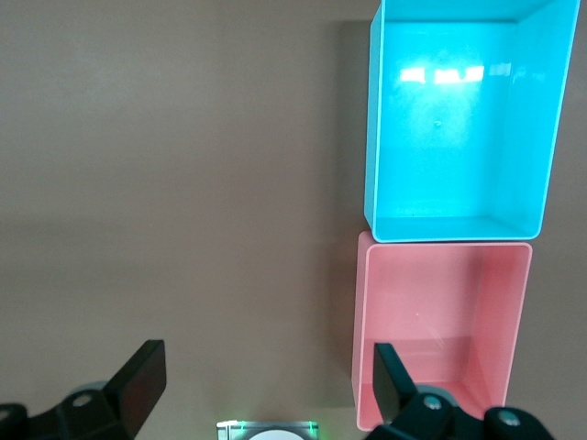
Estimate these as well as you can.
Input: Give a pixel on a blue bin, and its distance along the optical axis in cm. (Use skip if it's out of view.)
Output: 371,137, 50.7cm
